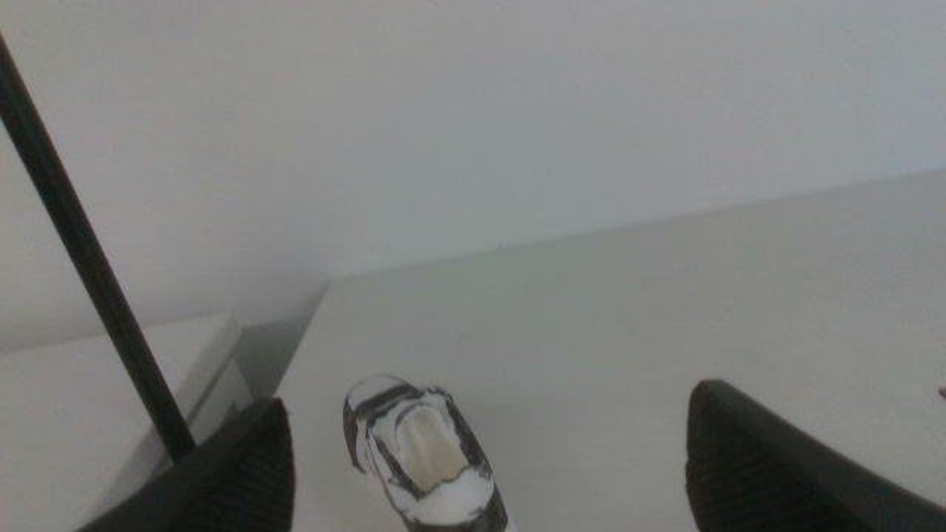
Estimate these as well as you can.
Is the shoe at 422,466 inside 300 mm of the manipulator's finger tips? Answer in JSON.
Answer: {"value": true}
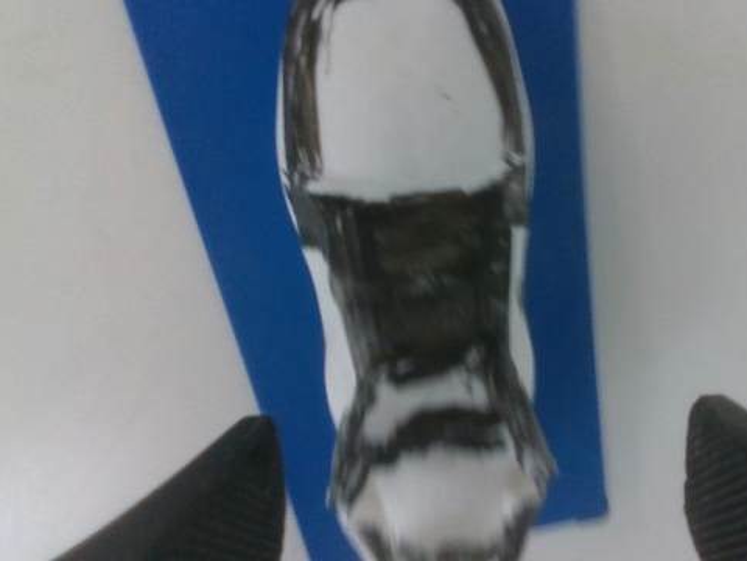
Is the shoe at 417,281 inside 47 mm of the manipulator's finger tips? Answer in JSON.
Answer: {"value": true}
